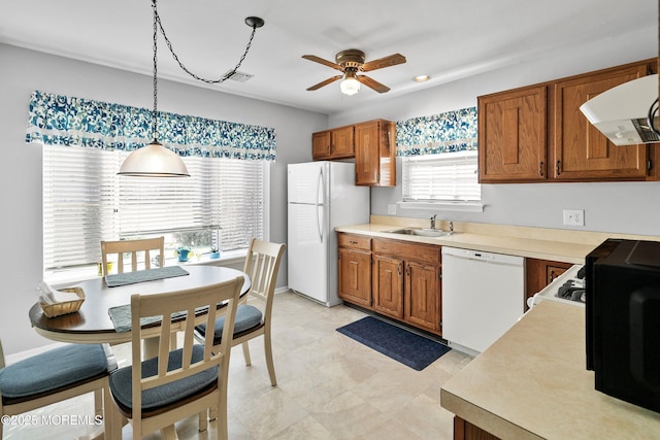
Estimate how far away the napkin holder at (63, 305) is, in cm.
168.7
